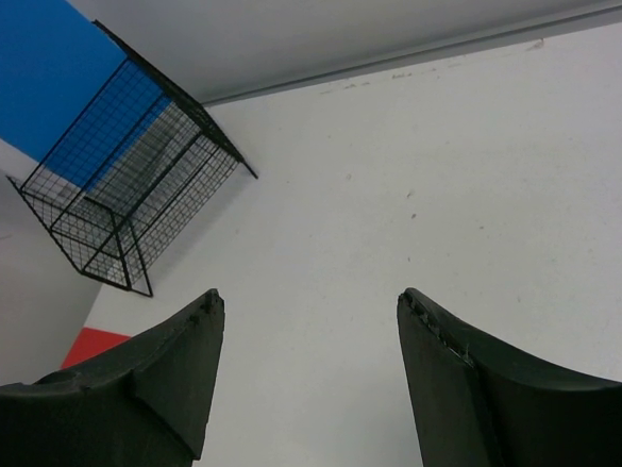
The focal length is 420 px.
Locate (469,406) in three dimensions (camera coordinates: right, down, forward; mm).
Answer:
(31, 34, 81)

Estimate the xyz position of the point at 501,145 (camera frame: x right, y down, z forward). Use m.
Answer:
(0.182, -0.084, 0.396)

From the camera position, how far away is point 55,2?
0.531m

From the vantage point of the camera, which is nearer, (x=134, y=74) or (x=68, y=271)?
(x=134, y=74)

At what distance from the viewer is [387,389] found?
36.1cm

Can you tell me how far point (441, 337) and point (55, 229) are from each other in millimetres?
678

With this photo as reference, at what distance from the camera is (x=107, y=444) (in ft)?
0.215

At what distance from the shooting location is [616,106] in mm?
348

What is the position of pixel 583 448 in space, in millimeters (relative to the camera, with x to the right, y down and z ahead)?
(34, 27, 52)

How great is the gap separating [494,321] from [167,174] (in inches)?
23.57

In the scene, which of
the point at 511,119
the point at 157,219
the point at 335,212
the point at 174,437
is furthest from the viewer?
the point at 157,219

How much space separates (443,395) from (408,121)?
0.423m

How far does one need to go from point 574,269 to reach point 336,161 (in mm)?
291

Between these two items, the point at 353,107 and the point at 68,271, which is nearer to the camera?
the point at 353,107

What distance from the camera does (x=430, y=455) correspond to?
4.30 inches

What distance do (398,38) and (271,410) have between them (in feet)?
1.628

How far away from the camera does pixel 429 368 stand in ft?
0.355

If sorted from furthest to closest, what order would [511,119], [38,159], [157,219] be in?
1. [157,219]
2. [38,159]
3. [511,119]

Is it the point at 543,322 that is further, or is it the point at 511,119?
the point at 511,119

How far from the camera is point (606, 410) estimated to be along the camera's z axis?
0.148ft

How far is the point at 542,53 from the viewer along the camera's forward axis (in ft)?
1.349

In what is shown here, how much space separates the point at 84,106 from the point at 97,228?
0.646 ft

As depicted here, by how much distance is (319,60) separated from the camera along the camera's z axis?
0.664m
